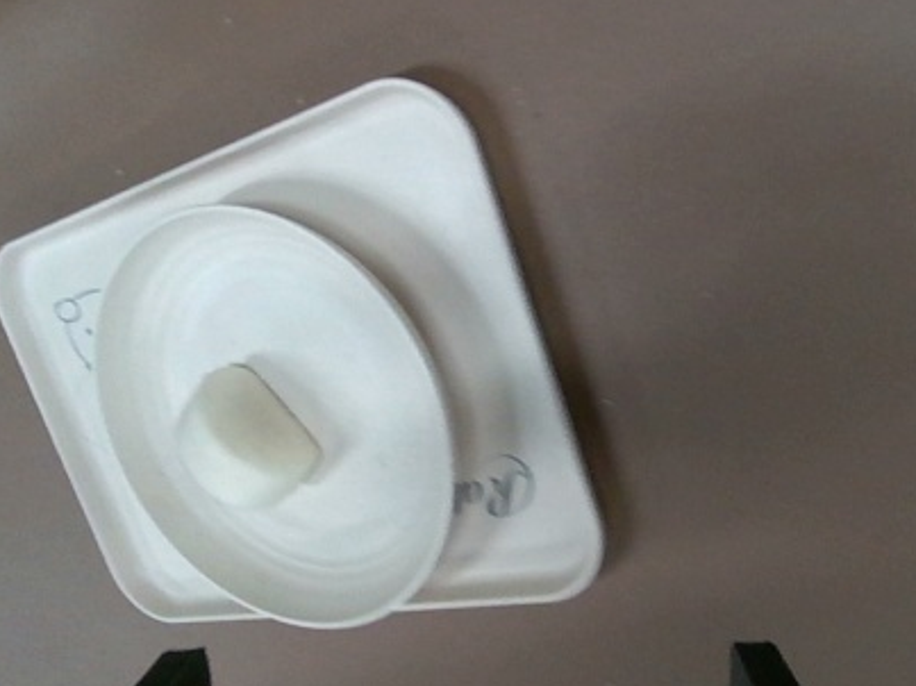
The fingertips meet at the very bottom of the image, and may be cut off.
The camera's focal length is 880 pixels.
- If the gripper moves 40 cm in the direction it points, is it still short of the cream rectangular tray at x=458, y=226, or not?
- nope
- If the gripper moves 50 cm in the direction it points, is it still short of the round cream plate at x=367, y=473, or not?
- nope
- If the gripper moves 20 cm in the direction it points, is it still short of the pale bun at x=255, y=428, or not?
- yep
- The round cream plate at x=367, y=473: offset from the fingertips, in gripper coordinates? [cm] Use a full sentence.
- In the end effector's own frame, reaching the round cream plate at x=367, y=473 takes a move of 6.2 cm to the left, 2.9 cm down and 23.6 cm forward.
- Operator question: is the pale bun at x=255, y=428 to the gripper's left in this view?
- yep
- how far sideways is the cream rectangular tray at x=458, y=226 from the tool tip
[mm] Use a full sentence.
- The side-to-side move that centers the gripper on the cream rectangular tray at x=458, y=226 is 16 mm to the left.
